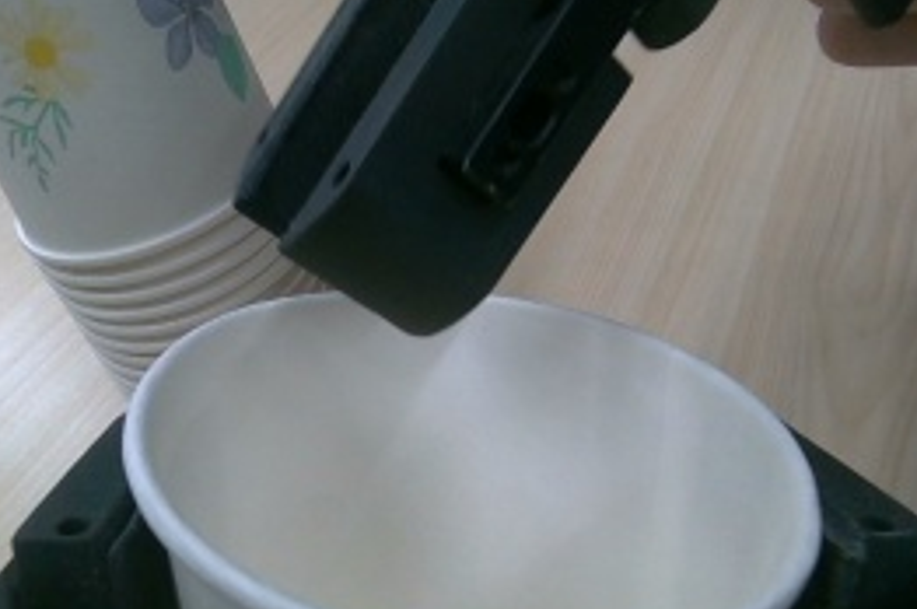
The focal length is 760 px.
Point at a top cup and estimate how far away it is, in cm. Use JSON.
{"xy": [92, 64], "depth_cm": 14.3}
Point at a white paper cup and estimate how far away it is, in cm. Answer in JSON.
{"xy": [481, 516], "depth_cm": 9.9}
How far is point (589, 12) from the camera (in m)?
0.080
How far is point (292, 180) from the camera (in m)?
0.109
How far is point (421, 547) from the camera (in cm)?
10.1
